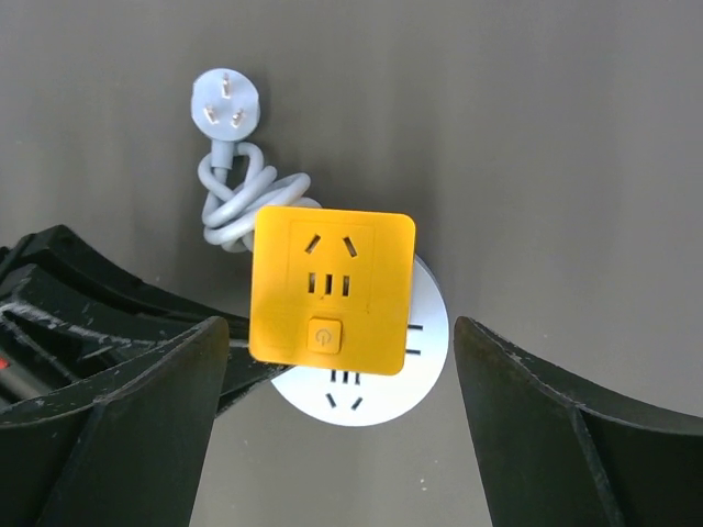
Which direction, right or left, would a robot push the plug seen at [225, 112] to get it to the yellow cube socket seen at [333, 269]? right
Is the plug narrow enough for a 6 cm grip? yep
Please state whether the yellow cube socket is down or up from the plug in the image frame. down
In terms of width, is the yellow cube socket smaller than 3 cm? nope
